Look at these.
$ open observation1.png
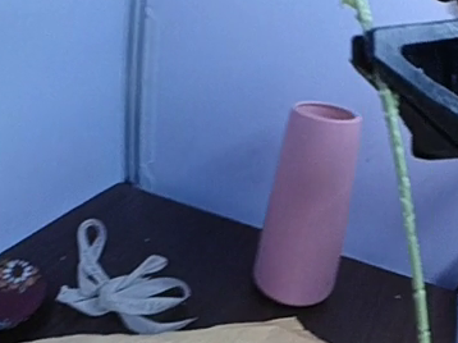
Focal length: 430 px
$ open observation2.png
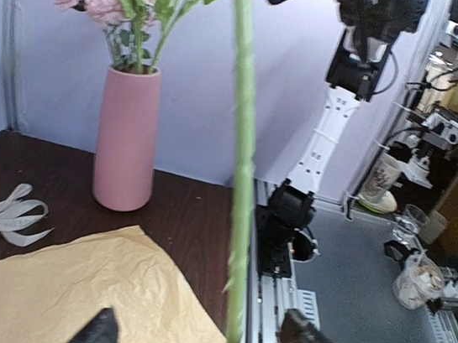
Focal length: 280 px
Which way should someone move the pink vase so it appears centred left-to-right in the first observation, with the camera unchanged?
left
